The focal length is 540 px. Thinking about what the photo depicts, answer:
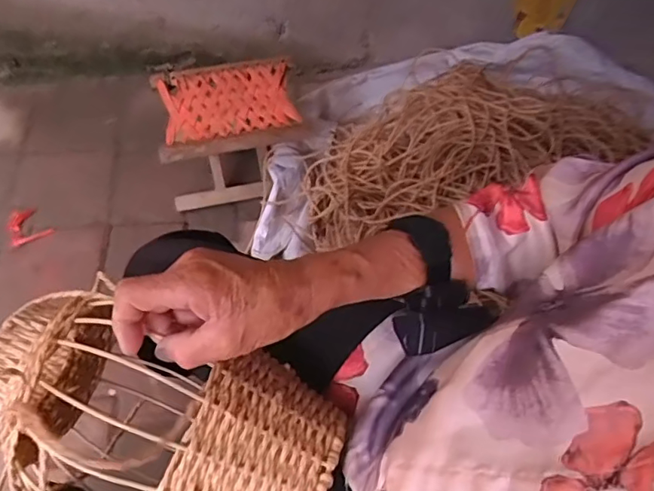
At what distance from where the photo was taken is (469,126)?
1057mm

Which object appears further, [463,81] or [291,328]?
[463,81]

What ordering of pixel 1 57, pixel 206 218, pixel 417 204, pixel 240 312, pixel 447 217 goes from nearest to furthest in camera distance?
pixel 240 312 < pixel 447 217 < pixel 417 204 < pixel 206 218 < pixel 1 57

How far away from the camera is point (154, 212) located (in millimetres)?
1139

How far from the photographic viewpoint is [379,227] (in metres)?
1.020

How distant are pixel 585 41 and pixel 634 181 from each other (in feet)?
3.936

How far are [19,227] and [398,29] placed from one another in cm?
107.3

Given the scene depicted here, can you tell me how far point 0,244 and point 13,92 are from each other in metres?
0.424

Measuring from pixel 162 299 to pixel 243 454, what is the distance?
0.367 ft

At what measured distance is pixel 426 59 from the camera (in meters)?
1.363

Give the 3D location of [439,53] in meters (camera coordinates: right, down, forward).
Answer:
(0.282, -0.480, 1.350)

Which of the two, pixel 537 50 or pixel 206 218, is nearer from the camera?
pixel 206 218

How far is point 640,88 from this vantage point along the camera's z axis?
126.4 cm

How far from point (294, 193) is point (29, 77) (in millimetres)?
776

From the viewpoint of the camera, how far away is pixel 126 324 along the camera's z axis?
0.334m

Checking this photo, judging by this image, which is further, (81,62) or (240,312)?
(81,62)

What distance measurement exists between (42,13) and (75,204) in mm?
438

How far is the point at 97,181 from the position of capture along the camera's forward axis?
1.138 meters

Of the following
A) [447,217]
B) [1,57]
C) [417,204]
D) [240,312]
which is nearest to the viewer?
[240,312]

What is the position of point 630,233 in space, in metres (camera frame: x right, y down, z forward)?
(0.162, -0.007, 0.288)

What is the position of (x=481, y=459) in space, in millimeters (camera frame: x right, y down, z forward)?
(79, 109, 275)

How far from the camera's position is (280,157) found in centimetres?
112.4

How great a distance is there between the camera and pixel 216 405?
1.140 feet
